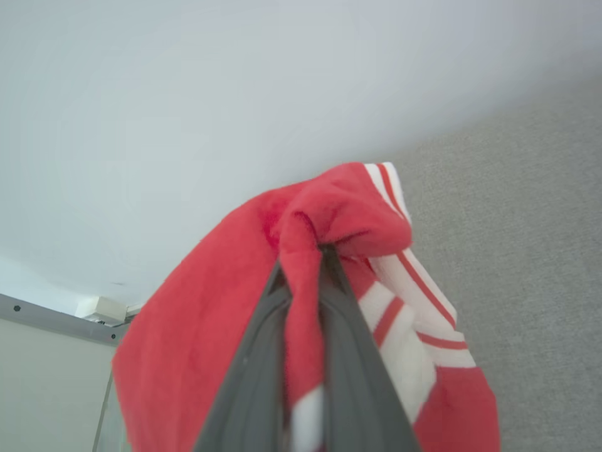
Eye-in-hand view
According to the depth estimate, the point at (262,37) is three hundred forty-eight millimetres from the camera.
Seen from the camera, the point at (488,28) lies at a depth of three hundred fifty millimetres.
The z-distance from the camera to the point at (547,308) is one hundred ninety-three millimetres.
